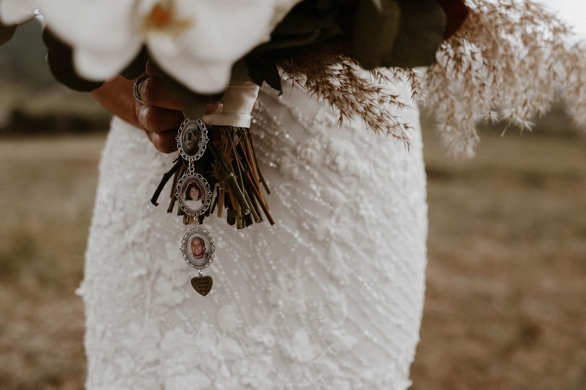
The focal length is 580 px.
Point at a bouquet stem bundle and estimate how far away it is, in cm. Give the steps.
Pixel: (226, 178)
Edge pixels: (208, 128), (271, 224)
Size in pixels = sqrt((271 - 208)**2 + (224 - 128)**2) = 115 px
Physical size ~ 10.3 cm
Distance from the camera = focal length * physical size / size in pixels = 580 * 10.3 / 115 = 51.9 cm
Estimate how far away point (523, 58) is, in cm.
45.1
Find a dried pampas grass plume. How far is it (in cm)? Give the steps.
Pixel: (351, 87)
Edge pixels: (283, 59), (410, 127)
Size in pixels = sqrt((410 - 283)**2 + (127 - 59)**2) = 144 px
Physical size ~ 11.6 cm
Distance from the camera = focal length * physical size / size in pixels = 580 * 11.6 / 144 = 46.7 cm
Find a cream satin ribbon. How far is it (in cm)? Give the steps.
Pixel: (235, 106)
Edge pixels: (215, 124), (257, 85)
Size in pixels = sqrt((257 - 215)**2 + (124 - 85)**2) = 57 px
Physical size ~ 4.9 cm
Distance from the camera = focal length * physical size / size in pixels = 580 * 4.9 / 57 = 49.9 cm
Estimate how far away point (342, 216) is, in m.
0.61
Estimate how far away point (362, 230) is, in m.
0.61
